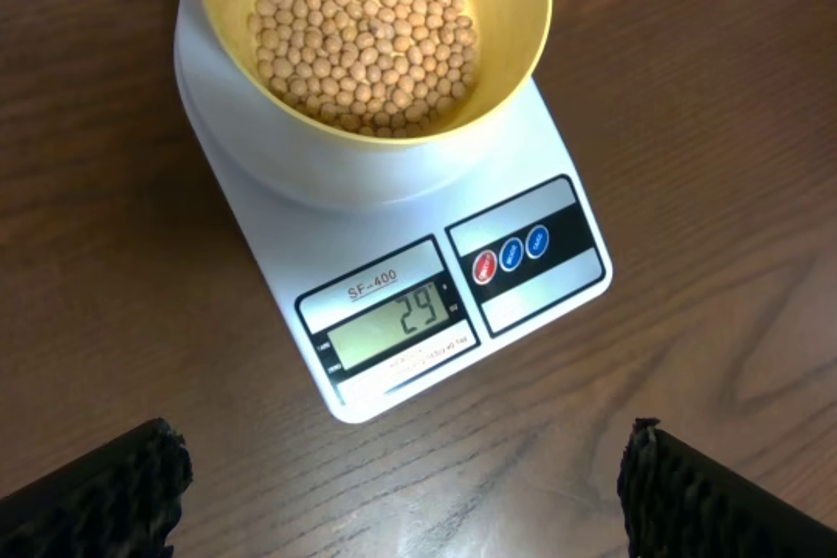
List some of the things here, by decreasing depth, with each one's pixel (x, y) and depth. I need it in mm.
1. white digital kitchen scale: [391, 275], 222 mm
2. yellow bowl: [512, 34], 194 mm

